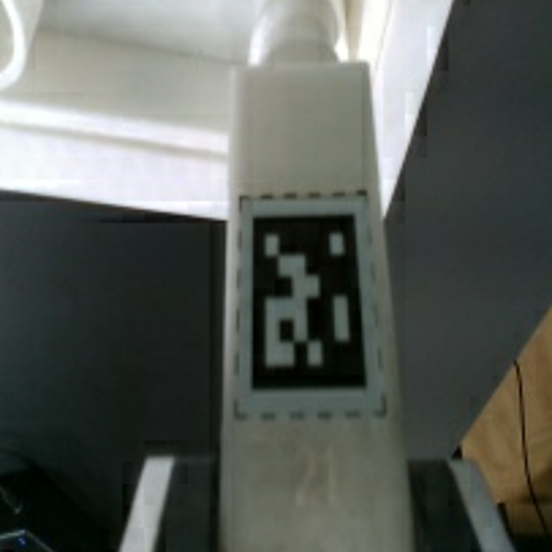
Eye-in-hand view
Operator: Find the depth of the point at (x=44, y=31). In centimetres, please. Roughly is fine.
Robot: Approximately 17cm.
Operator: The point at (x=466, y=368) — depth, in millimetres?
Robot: Approximately 320mm.
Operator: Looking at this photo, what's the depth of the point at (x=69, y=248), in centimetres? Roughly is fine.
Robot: Approximately 25cm.
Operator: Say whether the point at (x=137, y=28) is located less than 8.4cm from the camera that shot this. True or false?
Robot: False.
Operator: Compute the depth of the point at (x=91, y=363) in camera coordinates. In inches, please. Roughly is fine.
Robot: Approximately 12in.
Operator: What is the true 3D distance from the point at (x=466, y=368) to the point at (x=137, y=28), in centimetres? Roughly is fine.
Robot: Approximately 26cm.
